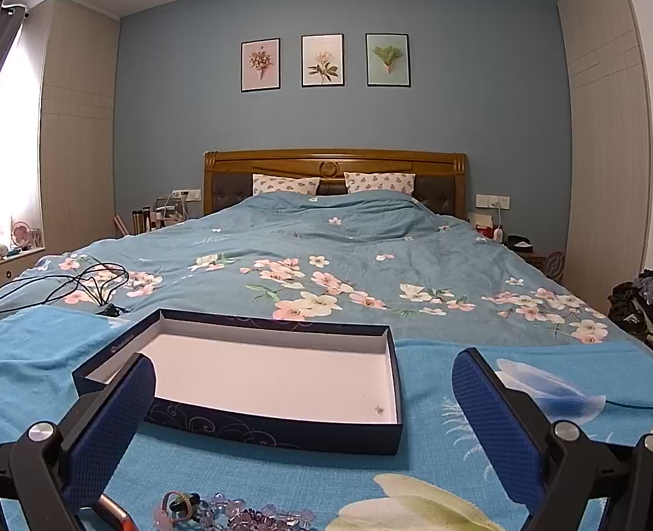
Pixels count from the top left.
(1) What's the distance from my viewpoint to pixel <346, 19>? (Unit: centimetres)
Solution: 214.0
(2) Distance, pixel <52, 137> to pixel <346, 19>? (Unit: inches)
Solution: 88.5
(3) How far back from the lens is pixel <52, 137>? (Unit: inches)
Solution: 75.6
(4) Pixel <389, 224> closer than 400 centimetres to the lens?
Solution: Yes.
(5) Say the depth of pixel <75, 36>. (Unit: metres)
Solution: 1.870
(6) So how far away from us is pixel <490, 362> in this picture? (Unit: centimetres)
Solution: 38.9
